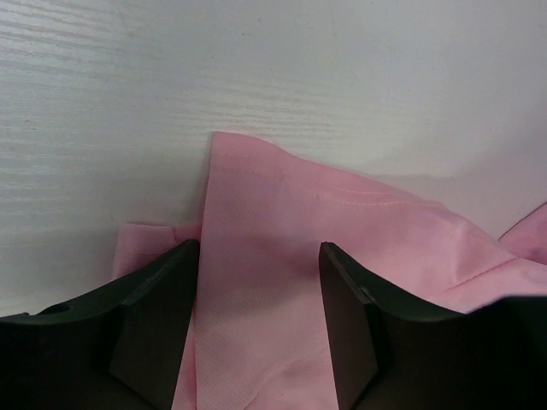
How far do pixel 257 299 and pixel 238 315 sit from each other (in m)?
0.012

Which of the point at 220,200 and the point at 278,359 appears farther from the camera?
the point at 278,359

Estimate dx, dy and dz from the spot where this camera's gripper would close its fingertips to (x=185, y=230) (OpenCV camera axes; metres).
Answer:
(-0.032, -0.008, -0.001)

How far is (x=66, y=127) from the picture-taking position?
119 millimetres

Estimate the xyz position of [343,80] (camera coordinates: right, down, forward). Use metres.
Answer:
(0.037, -0.066, 0.169)

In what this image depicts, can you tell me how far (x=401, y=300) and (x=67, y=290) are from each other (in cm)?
12.4

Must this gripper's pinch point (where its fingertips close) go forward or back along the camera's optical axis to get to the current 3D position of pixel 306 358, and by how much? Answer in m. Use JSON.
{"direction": "forward", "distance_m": 0.031}

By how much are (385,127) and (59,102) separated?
0.158 m

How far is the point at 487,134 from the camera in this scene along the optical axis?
23.5cm

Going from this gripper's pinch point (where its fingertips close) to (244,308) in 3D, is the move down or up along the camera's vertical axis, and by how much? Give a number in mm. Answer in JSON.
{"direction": "down", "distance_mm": 30}

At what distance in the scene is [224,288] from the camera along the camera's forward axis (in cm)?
15.4

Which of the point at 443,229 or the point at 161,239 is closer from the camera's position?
the point at 161,239

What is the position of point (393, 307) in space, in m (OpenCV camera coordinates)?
(0.028, 0.022, 0.074)

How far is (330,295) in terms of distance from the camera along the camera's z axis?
4.73 inches

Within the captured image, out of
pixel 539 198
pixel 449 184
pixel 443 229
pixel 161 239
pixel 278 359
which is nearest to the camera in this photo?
pixel 161 239

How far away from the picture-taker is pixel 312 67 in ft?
0.524

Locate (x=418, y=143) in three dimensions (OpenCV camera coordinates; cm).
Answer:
(9.1, -4.1, 20.5)

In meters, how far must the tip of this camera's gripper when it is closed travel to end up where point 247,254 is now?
0.009

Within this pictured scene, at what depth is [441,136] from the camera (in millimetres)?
213

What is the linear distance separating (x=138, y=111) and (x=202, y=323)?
9.5cm

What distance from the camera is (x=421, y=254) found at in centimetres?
19.6

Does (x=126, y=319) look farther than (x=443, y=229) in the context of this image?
No

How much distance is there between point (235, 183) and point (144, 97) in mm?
51

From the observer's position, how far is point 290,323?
170 millimetres

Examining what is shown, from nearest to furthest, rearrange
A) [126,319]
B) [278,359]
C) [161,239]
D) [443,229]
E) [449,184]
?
[126,319] < [161,239] < [278,359] < [443,229] < [449,184]

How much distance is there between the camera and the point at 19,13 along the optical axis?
107mm

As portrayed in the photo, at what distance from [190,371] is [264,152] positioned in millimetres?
108
